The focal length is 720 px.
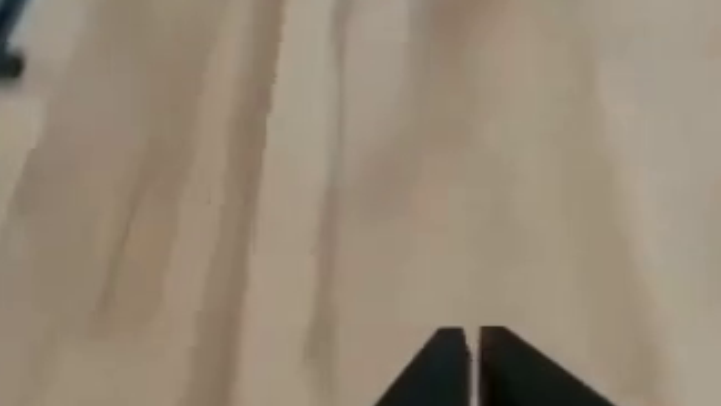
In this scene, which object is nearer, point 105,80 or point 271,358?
point 271,358

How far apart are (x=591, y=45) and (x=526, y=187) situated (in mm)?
170

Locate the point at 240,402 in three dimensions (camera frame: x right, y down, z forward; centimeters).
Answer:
(-5.9, 9.9, 35.5)

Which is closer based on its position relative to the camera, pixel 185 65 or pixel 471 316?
pixel 471 316

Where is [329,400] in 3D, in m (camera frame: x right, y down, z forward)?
(-0.015, 0.100, 0.359)

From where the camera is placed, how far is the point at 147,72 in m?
0.498

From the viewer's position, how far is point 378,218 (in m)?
0.435

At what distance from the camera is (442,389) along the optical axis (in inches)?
3.18

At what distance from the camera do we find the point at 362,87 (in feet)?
1.663

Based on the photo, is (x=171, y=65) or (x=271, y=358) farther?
(x=171, y=65)

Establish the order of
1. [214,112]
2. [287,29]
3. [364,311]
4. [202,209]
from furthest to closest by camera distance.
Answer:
1. [287,29]
2. [214,112]
3. [202,209]
4. [364,311]

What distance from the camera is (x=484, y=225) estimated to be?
17.26 inches

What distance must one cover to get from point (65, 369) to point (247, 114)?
19.9 cm

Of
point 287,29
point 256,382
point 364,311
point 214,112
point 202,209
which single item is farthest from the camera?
point 287,29

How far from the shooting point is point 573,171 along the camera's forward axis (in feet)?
1.553

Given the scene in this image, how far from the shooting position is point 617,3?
0.601 metres

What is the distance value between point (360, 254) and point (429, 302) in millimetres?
50

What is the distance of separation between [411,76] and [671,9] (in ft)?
0.832

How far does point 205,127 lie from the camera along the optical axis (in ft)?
1.540

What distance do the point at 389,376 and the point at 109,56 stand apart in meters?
0.298

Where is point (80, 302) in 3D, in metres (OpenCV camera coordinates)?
(-0.147, 0.053, 0.383)

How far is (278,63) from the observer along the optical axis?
51.4 centimetres

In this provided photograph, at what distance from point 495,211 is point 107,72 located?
0.275 meters
